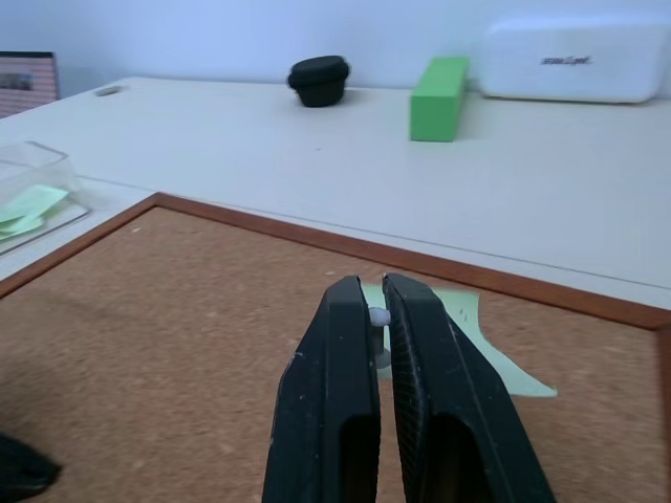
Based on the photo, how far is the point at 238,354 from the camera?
20.6cm

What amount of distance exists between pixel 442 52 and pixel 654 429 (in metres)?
0.50

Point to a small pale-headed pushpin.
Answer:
(377, 315)

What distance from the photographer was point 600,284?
0.24 m

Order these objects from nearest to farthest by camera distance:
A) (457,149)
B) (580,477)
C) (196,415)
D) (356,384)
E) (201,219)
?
(356,384) → (580,477) → (196,415) → (201,219) → (457,149)

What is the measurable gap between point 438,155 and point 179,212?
0.25 metres

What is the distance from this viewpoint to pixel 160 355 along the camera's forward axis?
0.21 metres

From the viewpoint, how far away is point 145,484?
0.514ft

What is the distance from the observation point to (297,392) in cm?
6.4

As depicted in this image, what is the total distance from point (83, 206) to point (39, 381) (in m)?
0.23

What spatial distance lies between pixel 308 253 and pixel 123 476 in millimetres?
158

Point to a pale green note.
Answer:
(477, 340)

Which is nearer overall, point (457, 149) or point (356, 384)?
point (356, 384)

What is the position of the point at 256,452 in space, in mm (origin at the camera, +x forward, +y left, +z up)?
(164, 29, -81)

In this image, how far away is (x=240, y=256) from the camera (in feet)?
0.91

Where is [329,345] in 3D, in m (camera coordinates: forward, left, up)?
(0.070, 0.000, -0.016)

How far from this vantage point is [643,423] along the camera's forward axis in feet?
0.52

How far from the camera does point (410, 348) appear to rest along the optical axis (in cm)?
6.9

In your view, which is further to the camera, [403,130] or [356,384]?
[403,130]
